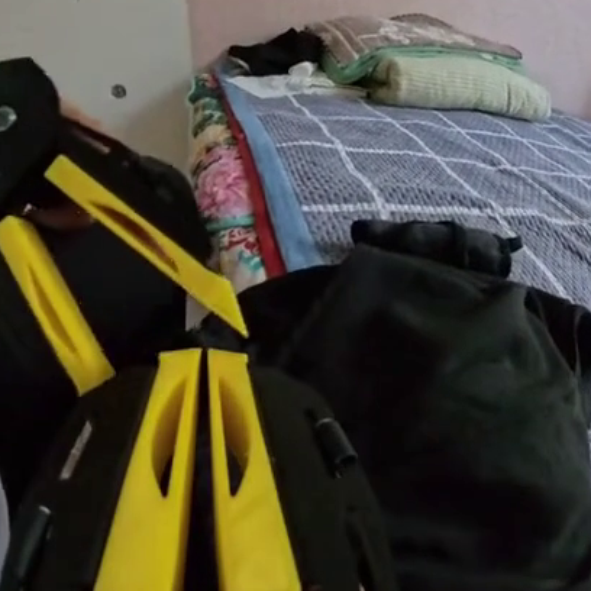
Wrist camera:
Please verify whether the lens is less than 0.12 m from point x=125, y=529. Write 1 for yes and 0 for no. 1
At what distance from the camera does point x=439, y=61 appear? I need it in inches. 33.9 in.
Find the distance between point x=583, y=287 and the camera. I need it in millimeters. 399 mm.
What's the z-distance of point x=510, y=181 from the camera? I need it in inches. 23.3 in.
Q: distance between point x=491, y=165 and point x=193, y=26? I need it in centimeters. 90.4 cm.
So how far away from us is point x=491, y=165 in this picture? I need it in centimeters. 63.7 cm.
